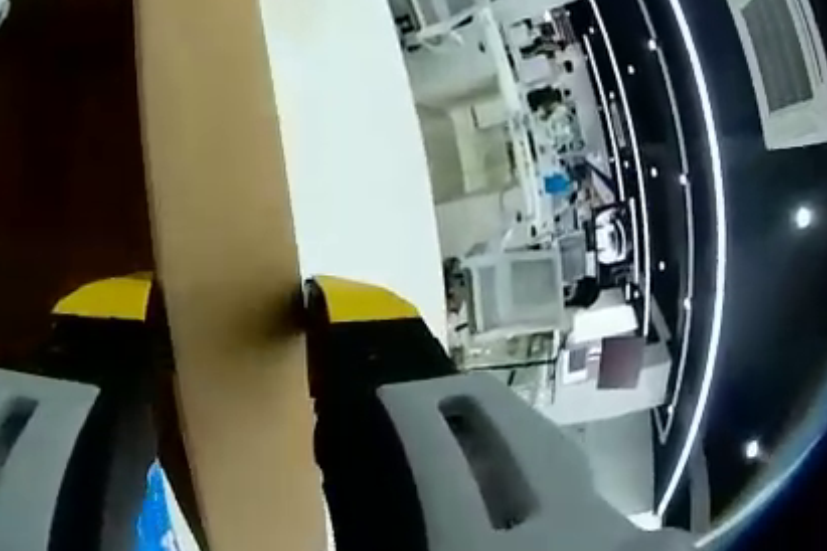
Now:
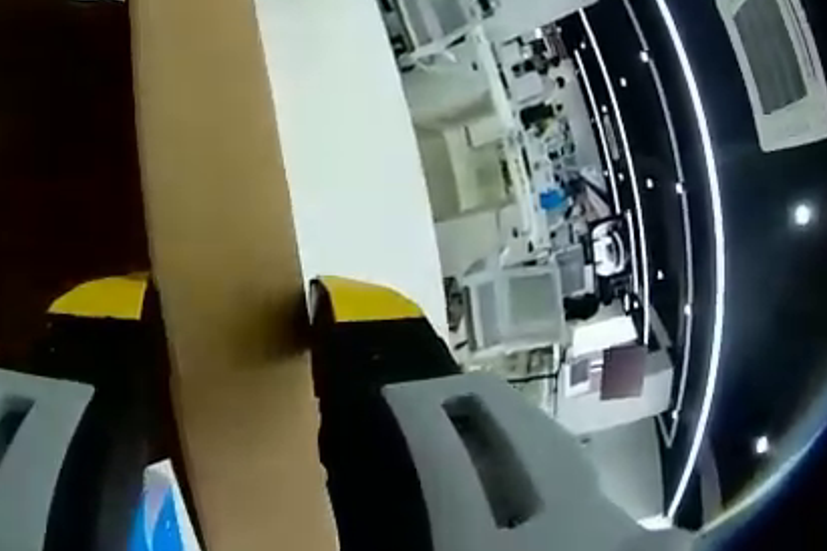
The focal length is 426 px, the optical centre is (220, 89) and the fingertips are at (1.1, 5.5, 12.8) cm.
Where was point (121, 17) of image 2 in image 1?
[120, 9]
